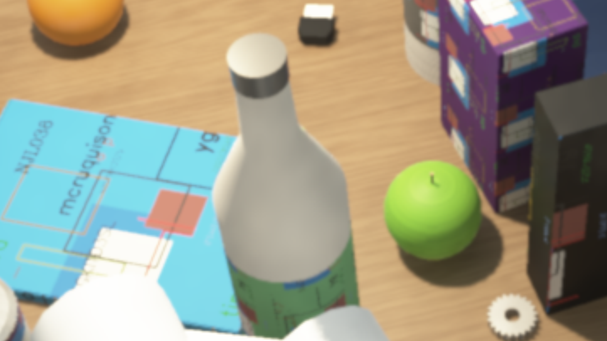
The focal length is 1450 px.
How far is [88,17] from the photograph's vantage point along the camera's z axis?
112.0cm

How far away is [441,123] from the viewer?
1.08m

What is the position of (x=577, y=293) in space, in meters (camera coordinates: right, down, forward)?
(0.183, 0.082, 0.961)

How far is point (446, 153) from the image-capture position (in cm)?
106.6

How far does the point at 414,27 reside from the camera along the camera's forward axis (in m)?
1.08

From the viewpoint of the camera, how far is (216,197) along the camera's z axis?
820 millimetres

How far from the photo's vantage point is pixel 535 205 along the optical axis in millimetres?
917

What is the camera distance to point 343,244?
2.746ft

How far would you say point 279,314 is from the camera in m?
0.86

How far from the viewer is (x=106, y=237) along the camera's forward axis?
1.03 metres
